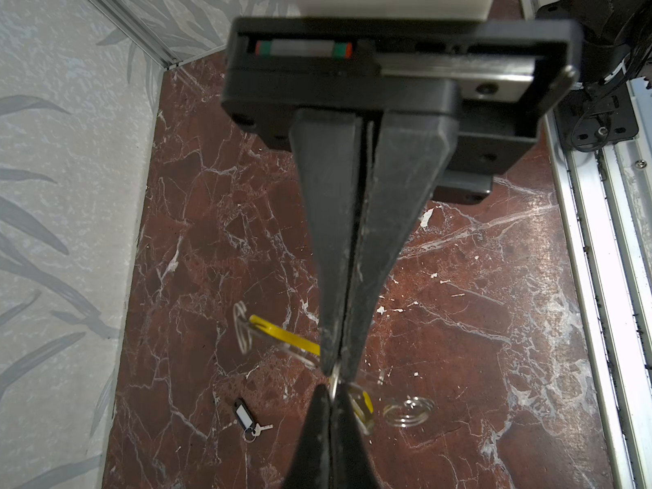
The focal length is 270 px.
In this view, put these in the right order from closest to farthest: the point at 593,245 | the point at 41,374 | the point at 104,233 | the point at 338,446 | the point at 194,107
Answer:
the point at 338,446 → the point at 593,245 → the point at 41,374 → the point at 104,233 → the point at 194,107

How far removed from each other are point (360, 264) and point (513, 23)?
7.2 centimetres

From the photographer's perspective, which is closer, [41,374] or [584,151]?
[584,151]

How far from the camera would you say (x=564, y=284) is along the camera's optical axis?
306 millimetres

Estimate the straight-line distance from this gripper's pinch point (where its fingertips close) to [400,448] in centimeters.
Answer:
31.0

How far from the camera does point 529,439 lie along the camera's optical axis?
0.290 meters

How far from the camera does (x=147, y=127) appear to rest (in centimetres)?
63.3

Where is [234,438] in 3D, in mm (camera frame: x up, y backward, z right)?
(-267, -408, -135)

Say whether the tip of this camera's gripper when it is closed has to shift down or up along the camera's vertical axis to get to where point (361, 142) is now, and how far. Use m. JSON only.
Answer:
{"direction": "up", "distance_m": 0.078}

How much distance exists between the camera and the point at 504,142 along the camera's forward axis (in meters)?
0.088

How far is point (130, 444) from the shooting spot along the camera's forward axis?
18.52 inches

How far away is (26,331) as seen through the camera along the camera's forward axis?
43.8 centimetres

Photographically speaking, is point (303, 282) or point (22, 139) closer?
point (303, 282)

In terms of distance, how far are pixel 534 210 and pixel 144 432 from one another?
663 mm

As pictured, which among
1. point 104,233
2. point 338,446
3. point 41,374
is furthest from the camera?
point 104,233

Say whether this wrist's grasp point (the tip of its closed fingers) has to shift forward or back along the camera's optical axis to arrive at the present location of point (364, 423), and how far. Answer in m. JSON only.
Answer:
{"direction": "forward", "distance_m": 0.253}

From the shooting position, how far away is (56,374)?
1.524ft

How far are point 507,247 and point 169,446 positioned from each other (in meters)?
0.570

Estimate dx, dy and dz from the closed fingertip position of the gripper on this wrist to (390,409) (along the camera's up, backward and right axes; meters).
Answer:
(-0.143, -0.249, 0.079)

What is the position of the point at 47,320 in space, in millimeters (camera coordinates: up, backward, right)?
(-116, -461, -457)

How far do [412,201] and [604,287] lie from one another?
0.360 metres

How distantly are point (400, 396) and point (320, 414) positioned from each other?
0.311 m

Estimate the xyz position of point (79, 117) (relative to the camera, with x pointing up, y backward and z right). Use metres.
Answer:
(0.222, -0.525, -0.463)

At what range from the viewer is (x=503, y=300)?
323mm

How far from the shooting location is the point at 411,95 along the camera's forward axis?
0.239 feet

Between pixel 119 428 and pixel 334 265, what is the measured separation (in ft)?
2.010

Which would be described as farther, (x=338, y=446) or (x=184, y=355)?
(x=184, y=355)
